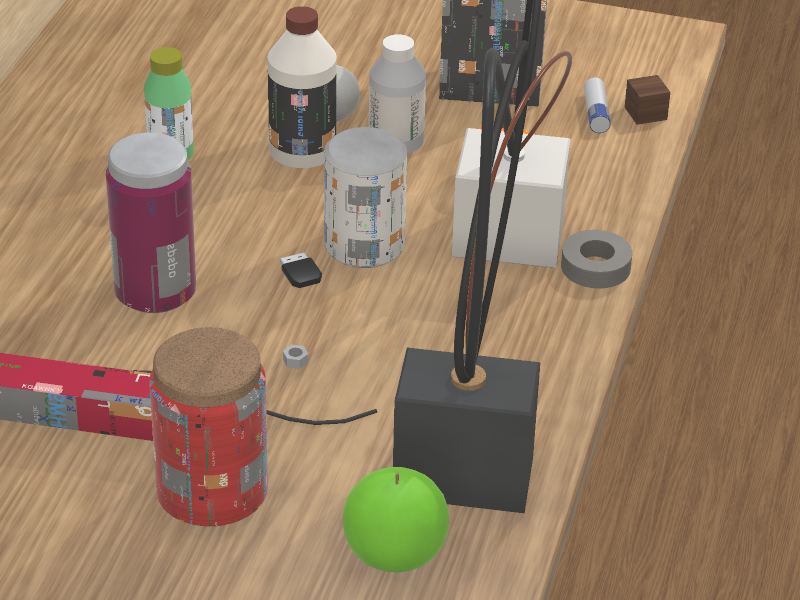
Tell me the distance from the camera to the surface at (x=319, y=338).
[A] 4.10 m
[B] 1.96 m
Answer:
B
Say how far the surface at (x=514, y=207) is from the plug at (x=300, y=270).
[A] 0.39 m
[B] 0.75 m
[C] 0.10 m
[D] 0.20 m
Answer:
D
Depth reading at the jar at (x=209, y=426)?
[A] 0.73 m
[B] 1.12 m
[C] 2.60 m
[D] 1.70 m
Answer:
D
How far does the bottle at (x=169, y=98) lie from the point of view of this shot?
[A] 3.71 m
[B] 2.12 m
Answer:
B
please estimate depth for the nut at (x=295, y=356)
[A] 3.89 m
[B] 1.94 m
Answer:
B
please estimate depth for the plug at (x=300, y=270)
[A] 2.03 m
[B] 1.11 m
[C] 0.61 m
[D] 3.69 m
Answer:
A
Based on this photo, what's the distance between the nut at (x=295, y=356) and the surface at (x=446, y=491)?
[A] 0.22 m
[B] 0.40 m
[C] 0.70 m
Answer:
A
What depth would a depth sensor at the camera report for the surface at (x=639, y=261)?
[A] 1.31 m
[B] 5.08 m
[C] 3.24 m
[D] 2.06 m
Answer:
D
